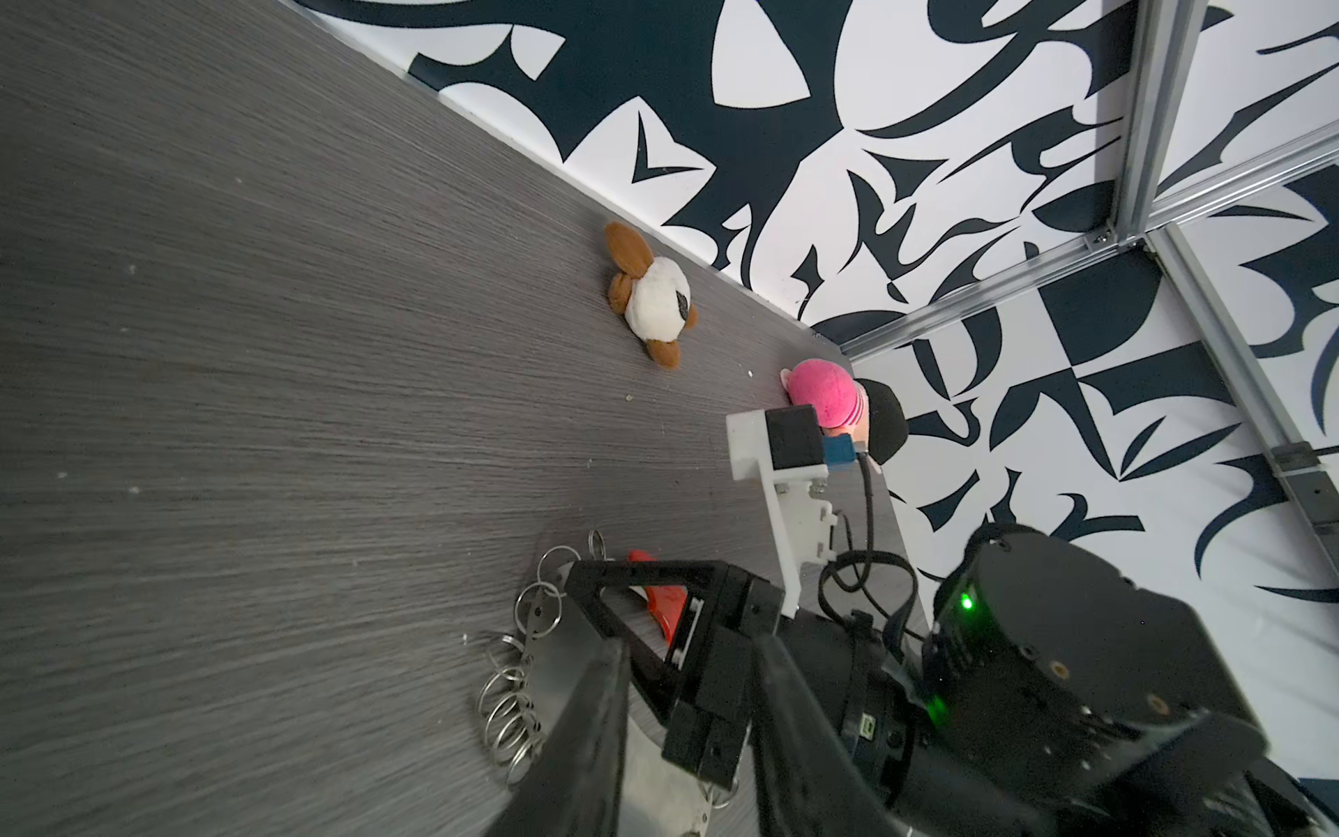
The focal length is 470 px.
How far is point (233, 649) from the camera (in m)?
0.155
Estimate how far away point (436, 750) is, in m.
0.189
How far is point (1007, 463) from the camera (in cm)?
74.8
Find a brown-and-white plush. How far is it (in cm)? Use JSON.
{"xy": [648, 291], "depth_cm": 35.8}
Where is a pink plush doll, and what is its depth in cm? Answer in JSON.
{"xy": [820, 385], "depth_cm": 55.0}
